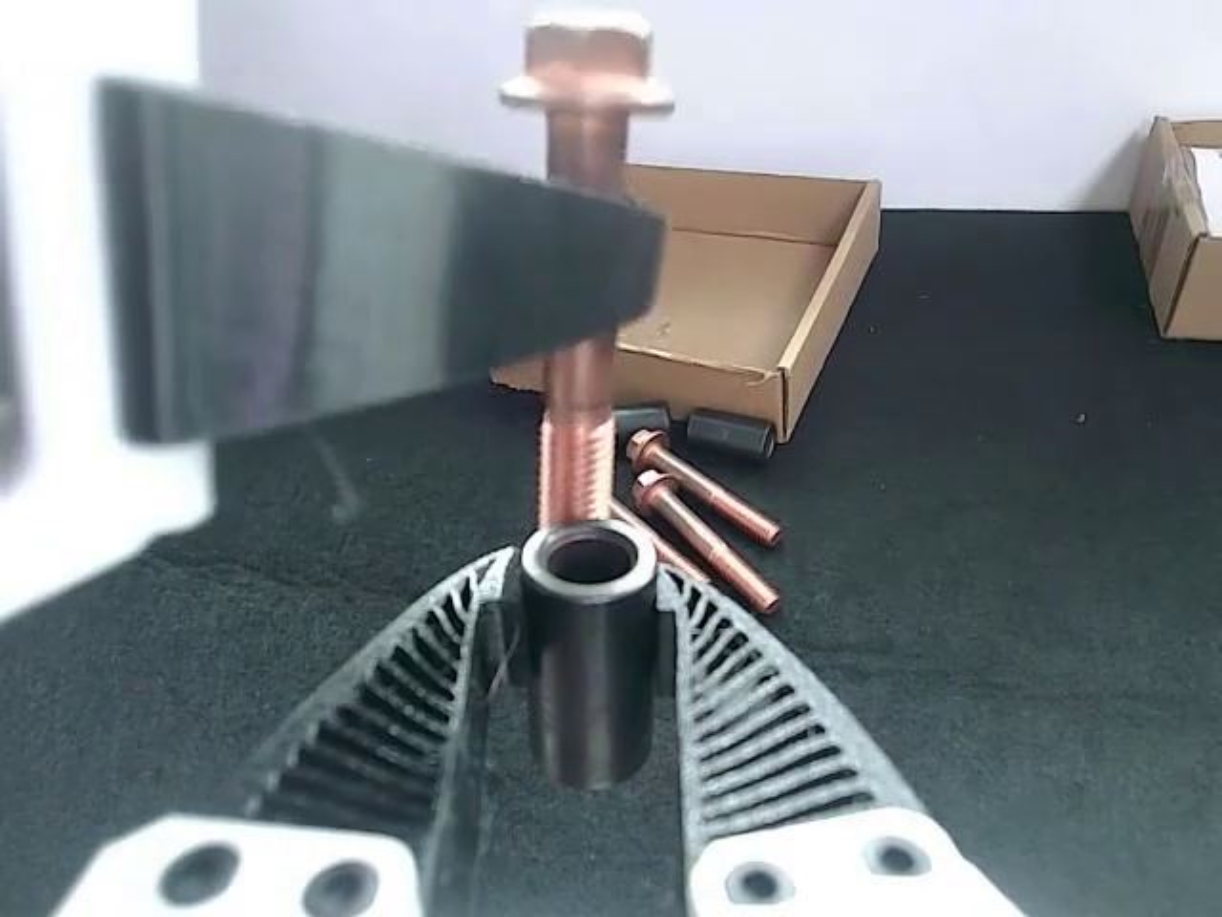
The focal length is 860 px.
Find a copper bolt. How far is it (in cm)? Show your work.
Location: (655, 491)
Edges: (638, 476), (778, 598)
Size in the image = √((778 − 638)² + (598 − 476)²) = 186 px
True size ≈ 7.6 cm
Depth = focal length × true size / size in the image = 860 × 7.6 / 186 = 35.1 cm
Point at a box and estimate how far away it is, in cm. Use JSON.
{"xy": [1180, 256], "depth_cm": 37.5}
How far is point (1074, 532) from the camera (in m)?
0.33
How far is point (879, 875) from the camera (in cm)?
7.6
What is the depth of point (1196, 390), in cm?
37.4
